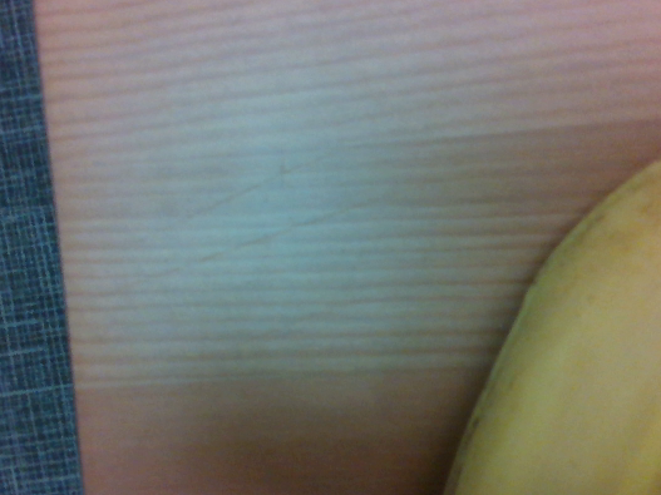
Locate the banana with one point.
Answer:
(585, 400)

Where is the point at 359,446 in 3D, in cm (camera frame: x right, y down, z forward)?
(0.5, 3.3, 12.4)

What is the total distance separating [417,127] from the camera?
119 mm

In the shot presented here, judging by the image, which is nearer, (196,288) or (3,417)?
(196,288)

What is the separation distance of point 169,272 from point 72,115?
30 millimetres

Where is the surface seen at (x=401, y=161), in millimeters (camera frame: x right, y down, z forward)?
(11, -14, 120)

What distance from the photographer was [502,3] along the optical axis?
0.385 feet

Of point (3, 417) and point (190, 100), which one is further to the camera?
point (3, 417)

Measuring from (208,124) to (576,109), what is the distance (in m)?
0.057

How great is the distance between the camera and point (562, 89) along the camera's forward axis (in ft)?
0.386

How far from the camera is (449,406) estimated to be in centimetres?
12.2

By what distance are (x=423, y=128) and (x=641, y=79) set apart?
0.033 metres

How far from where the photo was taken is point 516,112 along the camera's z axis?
0.388ft

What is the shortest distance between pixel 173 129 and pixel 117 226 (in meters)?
0.018

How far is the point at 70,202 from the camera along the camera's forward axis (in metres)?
0.125

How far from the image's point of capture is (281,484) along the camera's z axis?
4.93 inches

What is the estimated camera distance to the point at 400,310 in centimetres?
12.2

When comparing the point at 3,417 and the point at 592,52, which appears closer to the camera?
the point at 592,52
